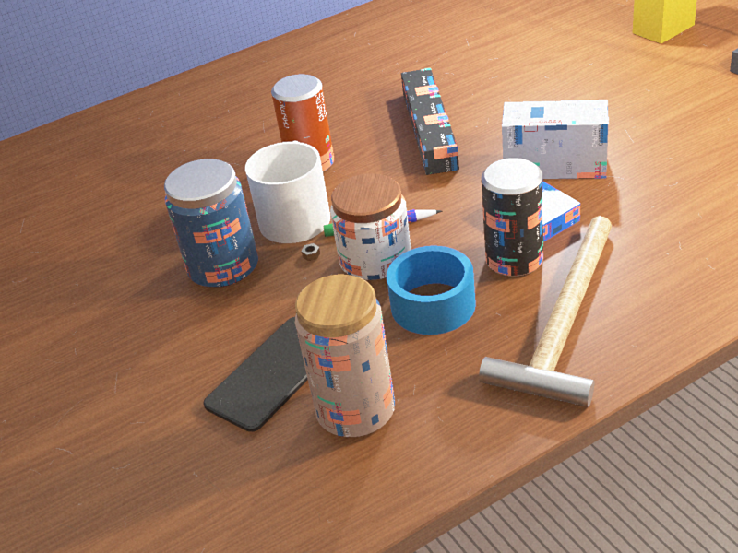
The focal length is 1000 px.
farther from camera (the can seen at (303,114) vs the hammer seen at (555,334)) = The can
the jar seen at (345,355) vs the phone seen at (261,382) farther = The phone
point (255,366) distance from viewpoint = 106.1 cm
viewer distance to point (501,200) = 106.5 cm
